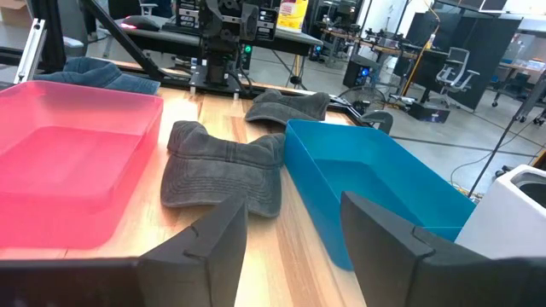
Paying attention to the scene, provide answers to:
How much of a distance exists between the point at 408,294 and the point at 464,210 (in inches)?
13.27

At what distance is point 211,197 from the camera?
0.285m

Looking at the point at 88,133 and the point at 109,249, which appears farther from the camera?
the point at 88,133

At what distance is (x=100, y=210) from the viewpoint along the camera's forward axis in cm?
23.3

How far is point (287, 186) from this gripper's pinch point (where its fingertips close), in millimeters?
298

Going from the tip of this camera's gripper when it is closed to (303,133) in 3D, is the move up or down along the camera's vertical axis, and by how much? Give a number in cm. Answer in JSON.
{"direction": "up", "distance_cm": 5.5}

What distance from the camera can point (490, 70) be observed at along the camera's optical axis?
4.497 m

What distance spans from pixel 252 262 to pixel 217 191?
80 mm

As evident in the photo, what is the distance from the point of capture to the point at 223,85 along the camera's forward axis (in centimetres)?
71.1

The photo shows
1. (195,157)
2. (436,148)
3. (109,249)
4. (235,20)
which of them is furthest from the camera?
(436,148)

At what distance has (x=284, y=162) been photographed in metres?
0.458

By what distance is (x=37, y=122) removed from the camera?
0.404 meters

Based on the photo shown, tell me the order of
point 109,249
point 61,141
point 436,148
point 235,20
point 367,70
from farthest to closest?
point 367,70 > point 436,148 > point 235,20 > point 61,141 > point 109,249

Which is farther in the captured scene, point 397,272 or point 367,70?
point 367,70

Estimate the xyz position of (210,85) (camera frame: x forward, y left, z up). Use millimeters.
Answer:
(689, 152, 174)

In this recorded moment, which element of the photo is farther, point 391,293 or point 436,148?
point 436,148

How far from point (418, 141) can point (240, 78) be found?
3015mm

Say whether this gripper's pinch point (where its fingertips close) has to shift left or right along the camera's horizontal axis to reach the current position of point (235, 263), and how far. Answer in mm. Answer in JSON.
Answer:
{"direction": "left", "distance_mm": 21}

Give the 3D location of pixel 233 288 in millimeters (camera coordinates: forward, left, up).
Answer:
(81, 11, -39)

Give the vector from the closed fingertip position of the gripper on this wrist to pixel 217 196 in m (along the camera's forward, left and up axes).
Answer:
(0.180, 0.067, -0.025)

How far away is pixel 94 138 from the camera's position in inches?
16.28

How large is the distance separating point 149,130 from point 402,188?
383 millimetres

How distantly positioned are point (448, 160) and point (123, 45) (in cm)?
312.3

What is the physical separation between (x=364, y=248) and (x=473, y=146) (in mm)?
4161

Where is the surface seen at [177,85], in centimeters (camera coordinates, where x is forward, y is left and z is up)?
(69.9, 23.8, 17.6)

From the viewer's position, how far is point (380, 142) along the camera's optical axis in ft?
1.639

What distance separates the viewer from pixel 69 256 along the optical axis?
9.47 inches
